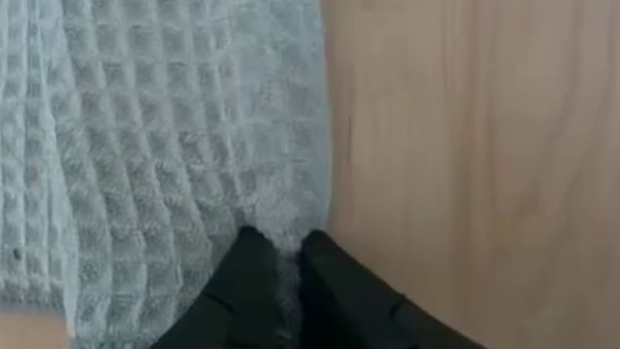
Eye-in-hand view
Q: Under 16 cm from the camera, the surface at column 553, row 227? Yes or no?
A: yes
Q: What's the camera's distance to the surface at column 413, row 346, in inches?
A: about 2.6 in
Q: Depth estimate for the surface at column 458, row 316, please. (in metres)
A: about 0.100 m
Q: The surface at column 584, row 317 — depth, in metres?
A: about 0.096 m
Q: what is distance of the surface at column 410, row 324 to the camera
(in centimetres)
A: about 7.1 cm
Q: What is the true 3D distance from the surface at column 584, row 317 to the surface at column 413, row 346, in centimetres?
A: about 4.6 cm
